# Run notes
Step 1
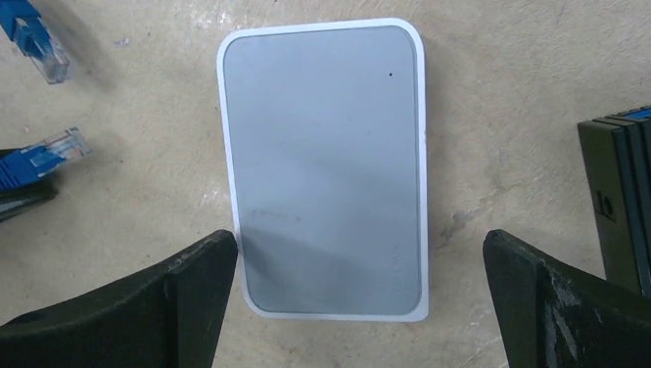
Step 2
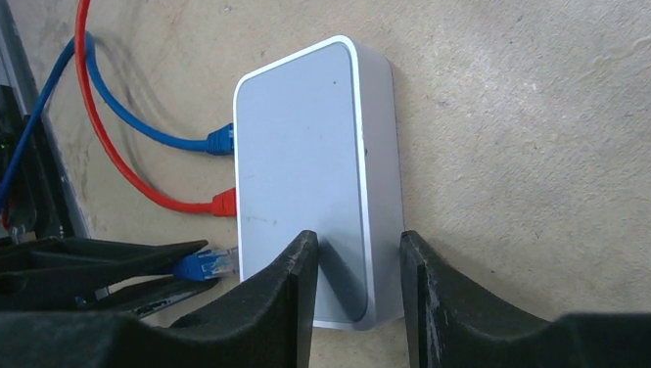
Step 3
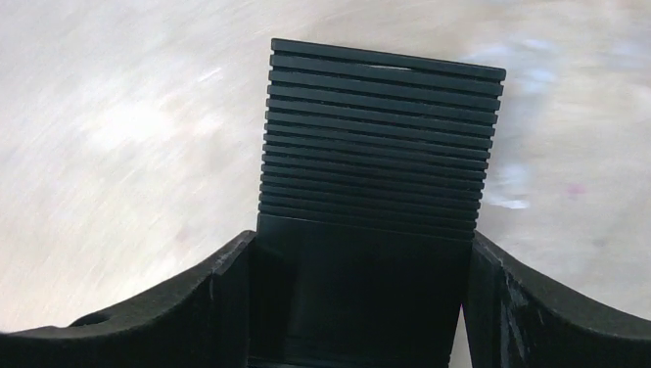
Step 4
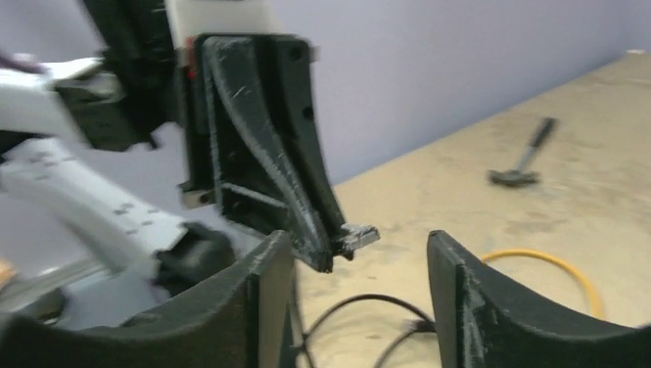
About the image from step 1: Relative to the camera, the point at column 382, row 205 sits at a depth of 0.143 meters.
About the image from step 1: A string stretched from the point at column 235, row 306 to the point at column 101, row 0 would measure 0.136 meters.
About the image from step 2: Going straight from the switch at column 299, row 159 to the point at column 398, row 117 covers 0.041 meters.
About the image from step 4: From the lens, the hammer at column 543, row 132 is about 0.618 meters away.
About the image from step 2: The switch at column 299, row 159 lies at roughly 0.161 meters from the camera.
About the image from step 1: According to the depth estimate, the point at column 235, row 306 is 0.191 meters from the camera.
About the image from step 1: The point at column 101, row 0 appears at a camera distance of 0.177 meters.
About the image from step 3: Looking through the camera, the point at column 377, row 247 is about 0.130 meters away.
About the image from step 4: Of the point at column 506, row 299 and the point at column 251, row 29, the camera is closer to the point at column 506, row 299.
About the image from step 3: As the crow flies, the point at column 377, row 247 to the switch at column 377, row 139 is 0.033 meters.
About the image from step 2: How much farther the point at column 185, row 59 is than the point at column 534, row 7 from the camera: 0.135 meters.
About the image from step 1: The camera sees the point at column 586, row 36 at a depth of 0.139 meters.
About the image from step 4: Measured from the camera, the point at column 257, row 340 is 0.124 meters away.
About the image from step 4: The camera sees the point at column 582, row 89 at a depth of 0.685 meters.
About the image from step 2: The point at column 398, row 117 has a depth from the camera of 0.160 meters.
